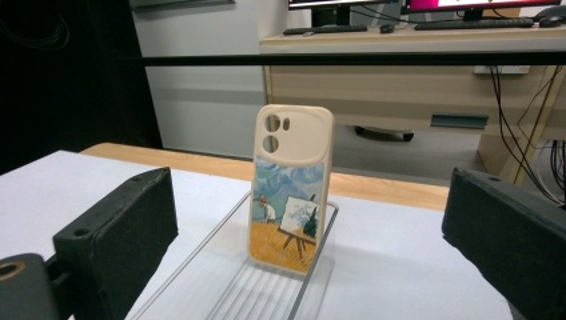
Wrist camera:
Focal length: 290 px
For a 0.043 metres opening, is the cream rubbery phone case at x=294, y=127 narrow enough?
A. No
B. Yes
A.

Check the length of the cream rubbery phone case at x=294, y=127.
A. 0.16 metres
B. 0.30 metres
A.

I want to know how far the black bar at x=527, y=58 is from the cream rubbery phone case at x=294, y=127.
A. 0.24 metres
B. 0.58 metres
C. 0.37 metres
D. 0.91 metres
D.

